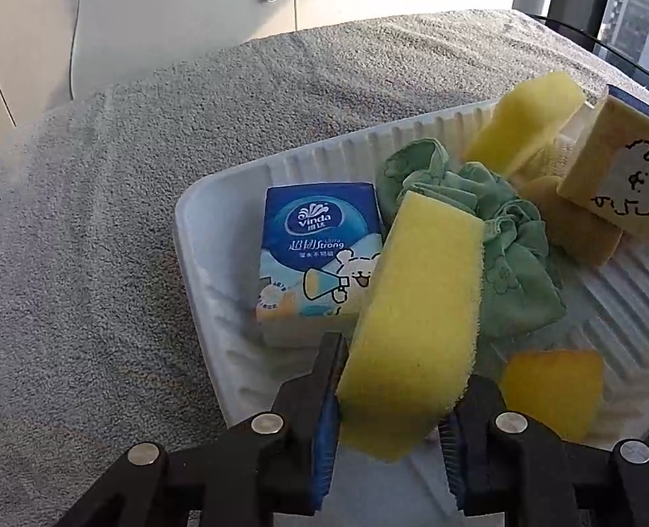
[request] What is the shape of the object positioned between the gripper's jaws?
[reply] It is a rectangular block.
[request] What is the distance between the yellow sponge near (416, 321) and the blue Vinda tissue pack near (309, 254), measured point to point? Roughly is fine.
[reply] 3 inches
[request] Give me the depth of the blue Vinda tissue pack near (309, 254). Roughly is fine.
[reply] 7 inches
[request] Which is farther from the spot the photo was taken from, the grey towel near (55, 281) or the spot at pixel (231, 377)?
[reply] the grey towel near (55, 281)
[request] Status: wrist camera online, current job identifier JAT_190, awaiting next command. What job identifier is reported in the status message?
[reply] The reported job identifier is JAT_190.
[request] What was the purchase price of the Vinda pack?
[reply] Cannot be determined from the photo
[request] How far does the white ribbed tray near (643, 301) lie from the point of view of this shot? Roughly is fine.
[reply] 7 inches
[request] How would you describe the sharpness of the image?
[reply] Somewhat soft and slightly grainy
